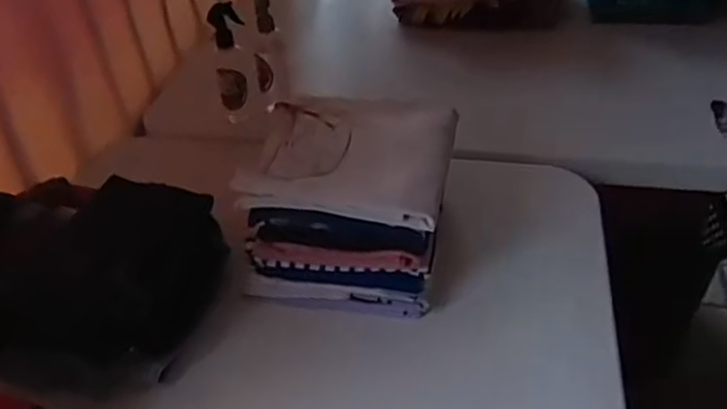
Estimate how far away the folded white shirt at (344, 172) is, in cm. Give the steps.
Opposite edges: (233, 176), (442, 202)
Real size ≈ 23.9 cm
Size in the image = √((442 − 233)² + (202 − 176)²) = 211 px
Focal length ≈ 660 px
Depth = focal length × real size / size in the image = 660 × 23.9 / 211 = 74.8 cm
